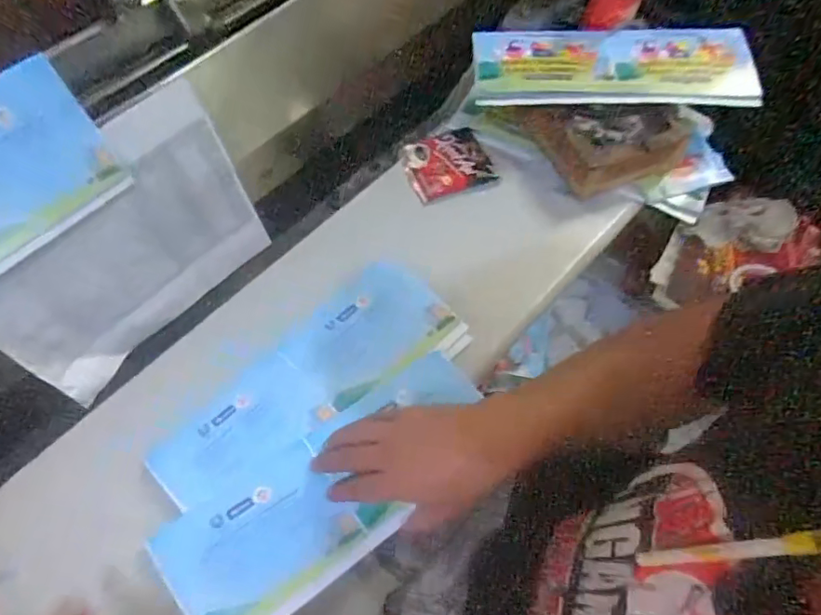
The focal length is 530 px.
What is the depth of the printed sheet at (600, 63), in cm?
59.0
